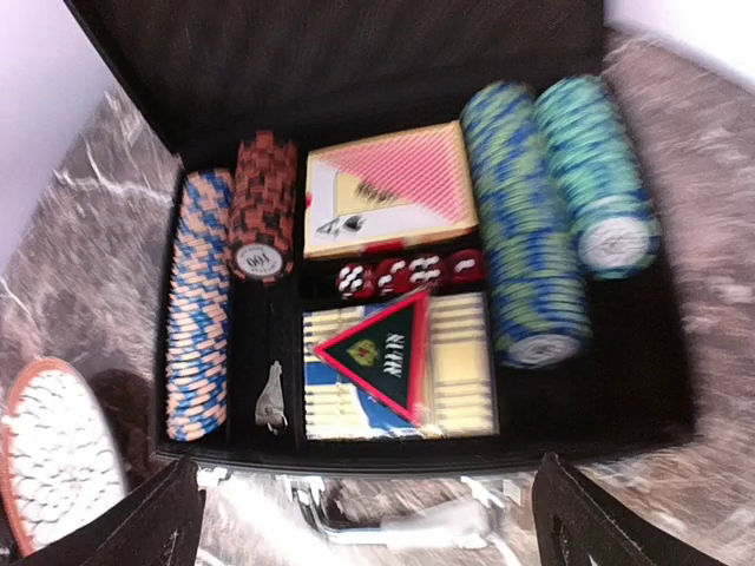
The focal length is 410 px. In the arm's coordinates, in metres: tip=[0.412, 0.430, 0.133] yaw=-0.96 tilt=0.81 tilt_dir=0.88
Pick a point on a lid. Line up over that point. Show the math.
Lid: at (203, 65)
Spot straight below the gripper: (418, 456)
Gap right in the image ≈ -0.113 m
Gap up in the image ≈ 0.217 m
Image right, in the arm's axes = (cos(yaw), sin(yaw)) = (cos(-0.96), sin(-0.96)) = (0.574, -0.819)
Image up, in the arm's axes = (-sin(yaw), cos(yaw)) = (0.819, 0.574)
Move = gap right × image right + gap up × image up = -0.113 × (0.574, -0.819) + 0.217 × (0.819, 0.574) = (0.113, 0.217) m
Goal = tip + move = (0.412, 0.430) + (0.113, 0.217) = (0.525, 0.647) m
Distance to move = √(0.113² + 0.217²) = 0.245 m
Lined up before moving (within 0.02 m)? 0.245 ≥ 0.02, so no
